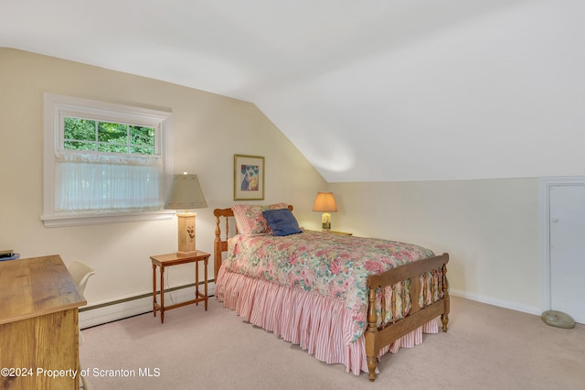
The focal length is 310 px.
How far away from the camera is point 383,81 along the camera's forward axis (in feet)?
10.0

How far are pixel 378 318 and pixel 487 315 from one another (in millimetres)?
1760

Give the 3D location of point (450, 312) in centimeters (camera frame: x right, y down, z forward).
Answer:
(165, 123, 330)

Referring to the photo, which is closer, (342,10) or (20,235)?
(342,10)

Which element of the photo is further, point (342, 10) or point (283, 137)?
point (283, 137)

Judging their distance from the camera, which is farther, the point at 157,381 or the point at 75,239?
the point at 75,239

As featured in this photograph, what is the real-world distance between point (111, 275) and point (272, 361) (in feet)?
6.13

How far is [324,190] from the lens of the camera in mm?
5293

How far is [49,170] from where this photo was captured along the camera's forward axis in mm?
2791

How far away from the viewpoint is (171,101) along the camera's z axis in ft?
11.6

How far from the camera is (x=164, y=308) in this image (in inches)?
119

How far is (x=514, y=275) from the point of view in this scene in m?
3.41

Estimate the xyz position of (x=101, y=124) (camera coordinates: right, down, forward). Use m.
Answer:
(-1.90, -0.71, 3.14)

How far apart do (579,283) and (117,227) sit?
4.57 m

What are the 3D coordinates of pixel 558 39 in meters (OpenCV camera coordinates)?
(1.79, -1.04, 2.11)

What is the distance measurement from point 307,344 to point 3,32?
329 centimetres

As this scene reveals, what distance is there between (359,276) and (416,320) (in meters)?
0.74

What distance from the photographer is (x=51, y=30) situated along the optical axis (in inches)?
91.7

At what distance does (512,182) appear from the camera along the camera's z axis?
343cm

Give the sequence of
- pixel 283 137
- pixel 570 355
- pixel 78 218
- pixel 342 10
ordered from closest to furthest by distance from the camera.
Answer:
1. pixel 342 10
2. pixel 570 355
3. pixel 78 218
4. pixel 283 137

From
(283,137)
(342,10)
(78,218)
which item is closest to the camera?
(342,10)

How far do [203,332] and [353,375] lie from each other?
1.38 m

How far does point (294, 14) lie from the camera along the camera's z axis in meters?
2.10
